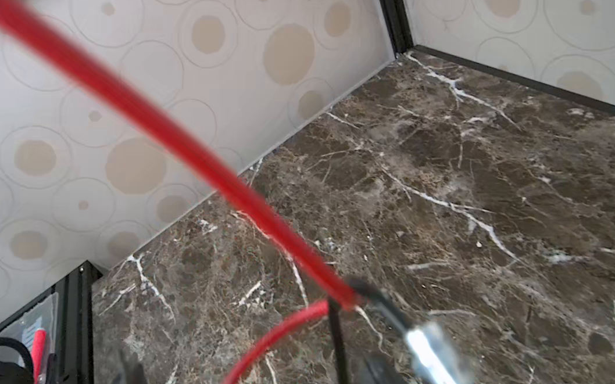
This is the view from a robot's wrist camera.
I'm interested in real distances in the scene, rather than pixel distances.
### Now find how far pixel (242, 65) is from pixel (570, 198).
roughly 495 millimeters

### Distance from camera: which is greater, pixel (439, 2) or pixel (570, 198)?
pixel (439, 2)

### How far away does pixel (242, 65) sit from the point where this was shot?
roughly 671 millimeters

